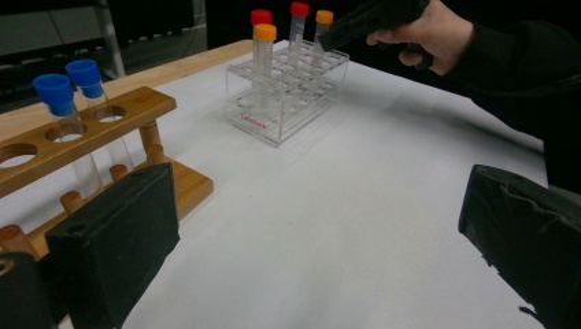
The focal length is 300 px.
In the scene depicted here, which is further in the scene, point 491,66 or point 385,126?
point 385,126

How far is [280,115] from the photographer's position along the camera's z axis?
1.113 feet

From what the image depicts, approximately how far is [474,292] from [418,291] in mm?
45

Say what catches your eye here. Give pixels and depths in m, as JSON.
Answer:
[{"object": "wooden rack", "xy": [103, 126], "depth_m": 0.196}]

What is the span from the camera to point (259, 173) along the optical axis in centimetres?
30.8

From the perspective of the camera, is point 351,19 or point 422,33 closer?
point 422,33

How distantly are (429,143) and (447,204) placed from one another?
0.115 m

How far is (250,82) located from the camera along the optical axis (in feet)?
1.537

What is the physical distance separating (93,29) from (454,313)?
1909 mm

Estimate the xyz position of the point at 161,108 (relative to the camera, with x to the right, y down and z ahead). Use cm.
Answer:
(-9.9, -4.3, 22.7)

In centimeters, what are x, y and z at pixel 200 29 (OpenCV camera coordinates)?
(-78.7, -119.0, 259.7)

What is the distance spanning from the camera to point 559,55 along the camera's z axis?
318 millimetres

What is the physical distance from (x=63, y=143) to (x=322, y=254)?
0.194 meters

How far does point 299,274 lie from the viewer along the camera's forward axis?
0.223 metres

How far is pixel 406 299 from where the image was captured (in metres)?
0.217

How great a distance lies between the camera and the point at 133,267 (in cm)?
6.8

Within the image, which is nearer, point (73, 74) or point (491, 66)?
point (73, 74)

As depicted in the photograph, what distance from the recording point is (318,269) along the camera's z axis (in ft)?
0.751
